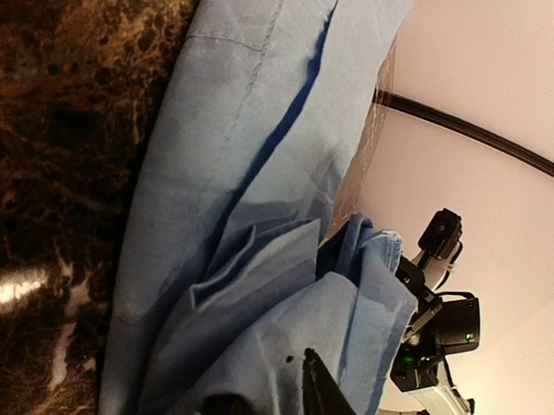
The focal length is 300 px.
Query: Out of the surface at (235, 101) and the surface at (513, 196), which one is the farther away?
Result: the surface at (513, 196)
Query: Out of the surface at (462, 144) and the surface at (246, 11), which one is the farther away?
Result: the surface at (462, 144)
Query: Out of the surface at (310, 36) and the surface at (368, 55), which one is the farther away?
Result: the surface at (368, 55)
